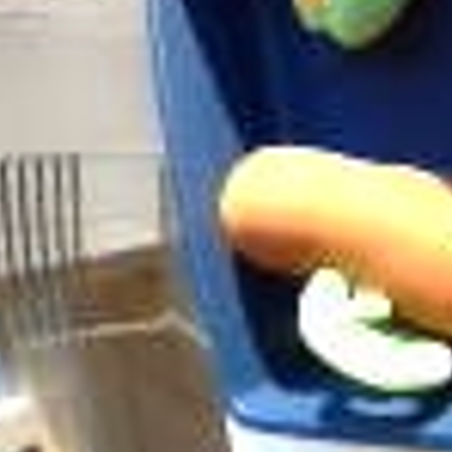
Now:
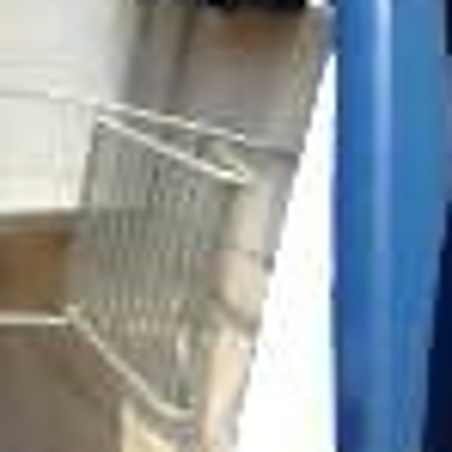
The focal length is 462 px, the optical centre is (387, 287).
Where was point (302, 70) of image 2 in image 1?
hidden
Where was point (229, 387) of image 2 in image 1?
hidden
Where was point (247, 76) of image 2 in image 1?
hidden
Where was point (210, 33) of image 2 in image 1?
hidden
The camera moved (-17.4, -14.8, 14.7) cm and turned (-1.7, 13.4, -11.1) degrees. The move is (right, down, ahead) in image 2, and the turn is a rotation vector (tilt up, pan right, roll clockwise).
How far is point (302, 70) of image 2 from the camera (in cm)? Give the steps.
Same point in image 1: hidden, so can't triangulate
Estimated depth ≈ 106.0 cm
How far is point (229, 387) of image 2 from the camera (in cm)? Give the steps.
Same point in image 1: hidden, so can't triangulate
Estimated depth ≈ 131.1 cm
